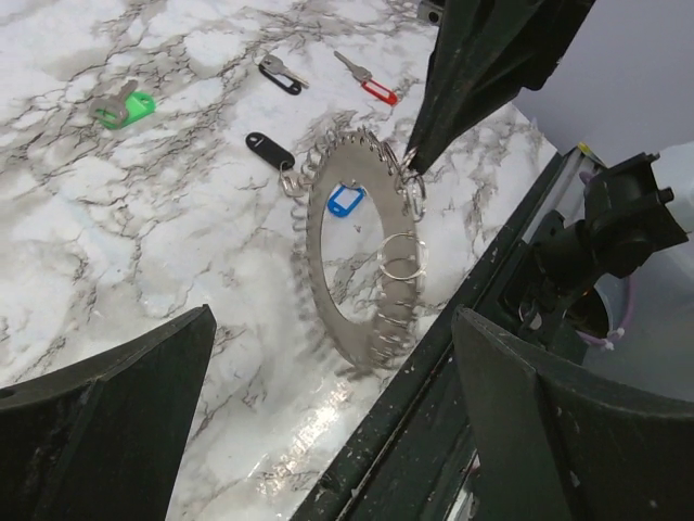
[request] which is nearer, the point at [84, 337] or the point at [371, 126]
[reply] The point at [84, 337]
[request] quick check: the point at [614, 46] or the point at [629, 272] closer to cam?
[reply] The point at [629, 272]
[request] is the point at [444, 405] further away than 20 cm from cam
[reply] Yep
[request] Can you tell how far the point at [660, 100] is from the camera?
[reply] Approx. 58.8 cm
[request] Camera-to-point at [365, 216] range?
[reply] Approx. 40.0 cm
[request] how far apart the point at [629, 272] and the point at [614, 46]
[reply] Approx. 37.4 cm
